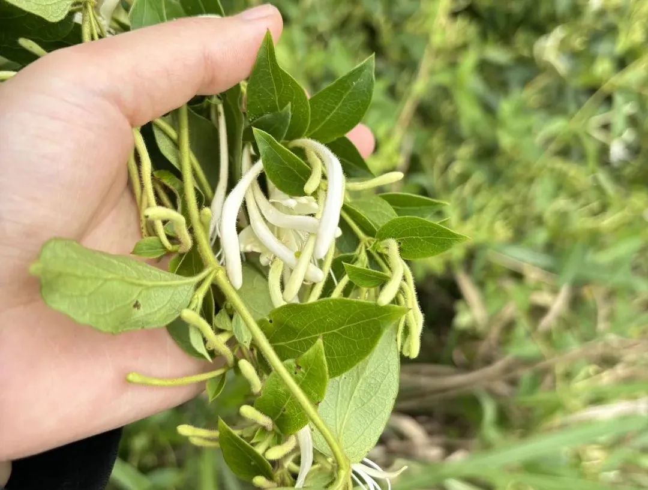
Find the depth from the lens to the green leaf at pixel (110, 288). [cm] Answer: 17.1 centimeters
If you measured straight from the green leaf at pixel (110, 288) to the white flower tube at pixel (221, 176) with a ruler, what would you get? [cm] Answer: 5.8 centimeters
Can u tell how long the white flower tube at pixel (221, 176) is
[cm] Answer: 3.8 centimeters
